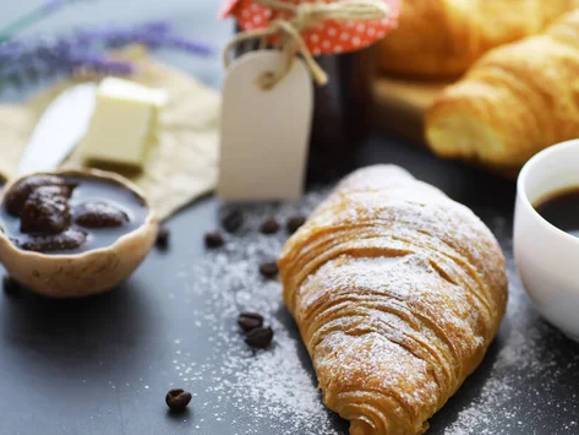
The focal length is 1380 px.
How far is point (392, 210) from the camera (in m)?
0.591
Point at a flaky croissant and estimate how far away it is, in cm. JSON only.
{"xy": [393, 300], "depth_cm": 56.2}
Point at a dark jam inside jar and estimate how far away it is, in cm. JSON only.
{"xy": [338, 112], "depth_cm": 68.6}
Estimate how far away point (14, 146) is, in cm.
71.1
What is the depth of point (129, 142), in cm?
69.3
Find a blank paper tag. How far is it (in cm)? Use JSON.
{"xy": [265, 130], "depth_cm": 67.3}
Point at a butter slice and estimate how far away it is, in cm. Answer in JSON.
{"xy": [123, 123], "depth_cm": 69.1}
